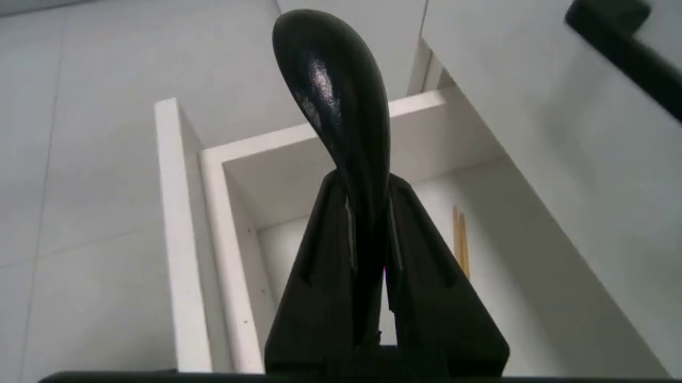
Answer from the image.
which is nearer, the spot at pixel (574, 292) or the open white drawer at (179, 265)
The open white drawer at (179, 265) is nearer the lens.
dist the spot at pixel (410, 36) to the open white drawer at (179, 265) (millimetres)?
I get 263 millimetres.
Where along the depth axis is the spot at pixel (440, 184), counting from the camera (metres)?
The depth is 0.444 metres.
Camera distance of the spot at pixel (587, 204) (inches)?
Close to 7.1 inches.
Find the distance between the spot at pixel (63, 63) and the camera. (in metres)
Maybe 1.143 metres.
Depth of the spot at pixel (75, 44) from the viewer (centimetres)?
Roughly 119.2 centimetres.
